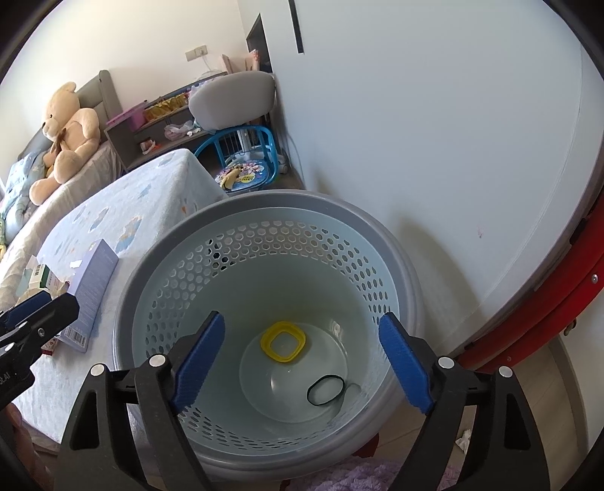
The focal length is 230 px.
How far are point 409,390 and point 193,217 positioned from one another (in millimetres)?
248

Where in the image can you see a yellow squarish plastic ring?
(283, 341)

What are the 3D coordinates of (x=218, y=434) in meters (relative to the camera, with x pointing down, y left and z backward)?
(0.158, 0.074, -0.147)

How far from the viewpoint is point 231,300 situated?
12.56 inches

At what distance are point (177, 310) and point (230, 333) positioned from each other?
124 mm

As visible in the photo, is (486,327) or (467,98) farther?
(486,327)

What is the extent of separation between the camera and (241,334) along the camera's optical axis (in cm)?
36.6

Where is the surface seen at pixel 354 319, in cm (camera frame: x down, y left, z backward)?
(8.5, -6.6, -28.4)

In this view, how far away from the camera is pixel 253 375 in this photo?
358 mm

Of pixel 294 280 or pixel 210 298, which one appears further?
pixel 294 280

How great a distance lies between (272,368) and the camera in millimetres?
362

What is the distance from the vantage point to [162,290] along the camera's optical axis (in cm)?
22.1

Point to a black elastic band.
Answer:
(325,391)

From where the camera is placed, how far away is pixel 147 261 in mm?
201

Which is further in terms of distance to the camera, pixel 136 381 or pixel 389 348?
pixel 389 348

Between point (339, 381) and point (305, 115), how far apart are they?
63.1 cm

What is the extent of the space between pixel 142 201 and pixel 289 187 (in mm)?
771

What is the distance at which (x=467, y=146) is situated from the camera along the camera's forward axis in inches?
5.20

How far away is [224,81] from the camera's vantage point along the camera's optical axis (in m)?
0.65
